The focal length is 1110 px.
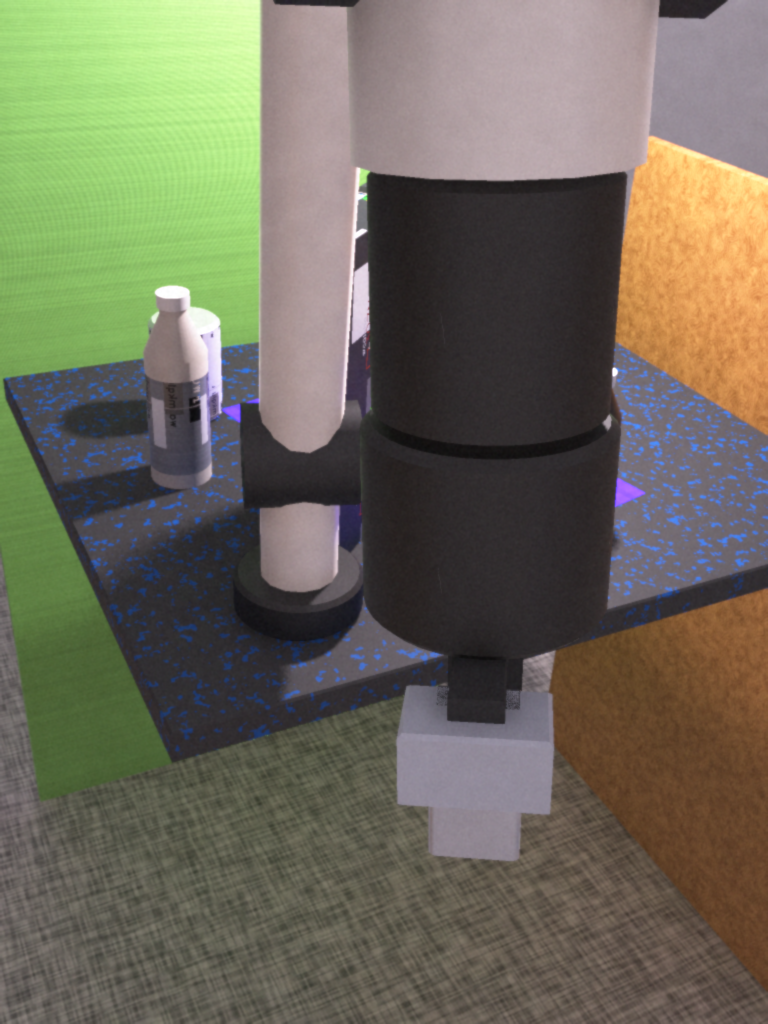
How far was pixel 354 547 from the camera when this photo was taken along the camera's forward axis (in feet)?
3.303

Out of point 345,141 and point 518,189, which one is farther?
point 345,141

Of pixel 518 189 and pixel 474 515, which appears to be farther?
pixel 474 515

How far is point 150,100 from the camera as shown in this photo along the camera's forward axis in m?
1.397

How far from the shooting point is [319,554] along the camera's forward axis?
0.874 metres

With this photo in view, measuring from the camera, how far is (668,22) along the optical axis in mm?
4097

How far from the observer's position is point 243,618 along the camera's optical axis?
0.898 metres

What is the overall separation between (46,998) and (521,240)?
5.315 feet

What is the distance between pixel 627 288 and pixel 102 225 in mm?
739

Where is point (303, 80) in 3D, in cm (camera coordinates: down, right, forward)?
(-24.7, -4.6, 63.7)

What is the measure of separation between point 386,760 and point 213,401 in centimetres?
100.8

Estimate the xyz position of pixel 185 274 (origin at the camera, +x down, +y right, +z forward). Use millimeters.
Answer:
(-327, -274, 1532)

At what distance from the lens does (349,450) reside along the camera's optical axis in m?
0.821

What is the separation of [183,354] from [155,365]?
0.028 m

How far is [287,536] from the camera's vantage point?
860 mm

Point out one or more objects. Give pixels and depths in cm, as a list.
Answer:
- bottle (177, 395): 103.0 cm

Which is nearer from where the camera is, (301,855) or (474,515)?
(474,515)

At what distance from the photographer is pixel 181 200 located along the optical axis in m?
1.478
